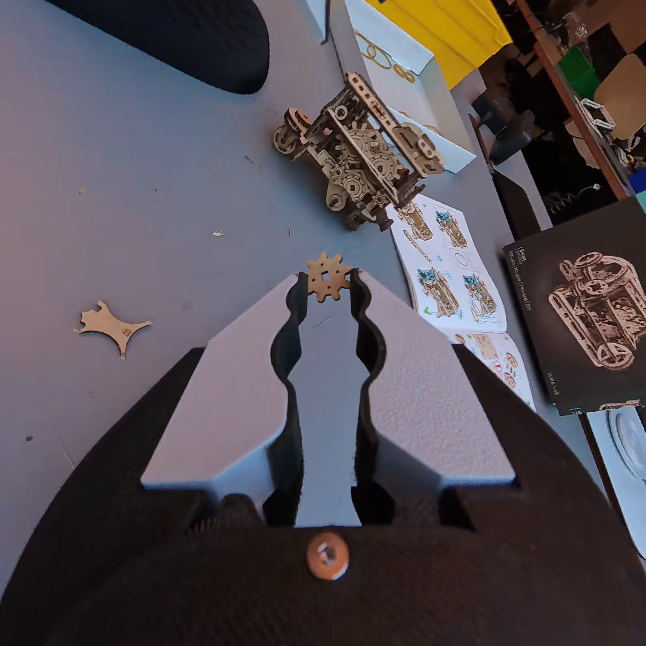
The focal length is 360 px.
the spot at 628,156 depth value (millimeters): 1852
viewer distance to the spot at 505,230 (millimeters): 479
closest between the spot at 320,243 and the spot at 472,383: spot at 472,383
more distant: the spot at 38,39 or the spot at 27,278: spot at 38,39
